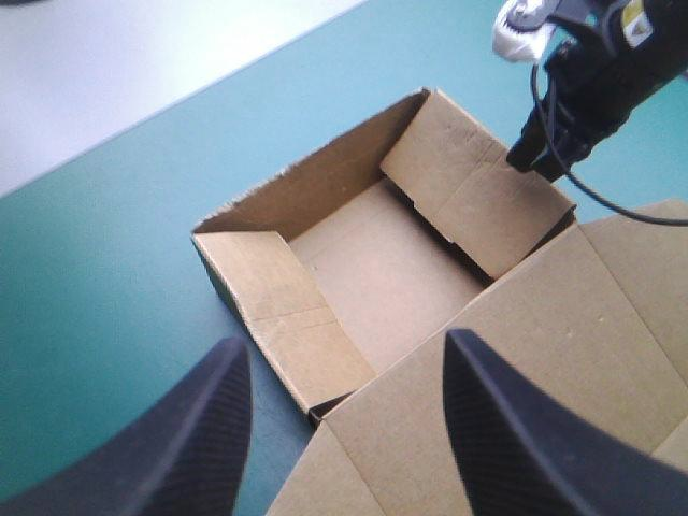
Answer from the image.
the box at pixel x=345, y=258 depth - 0.551 meters.
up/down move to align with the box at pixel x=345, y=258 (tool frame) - Down: 0.150 meters.
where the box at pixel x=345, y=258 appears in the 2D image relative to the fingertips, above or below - Above.
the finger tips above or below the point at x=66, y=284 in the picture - Below.
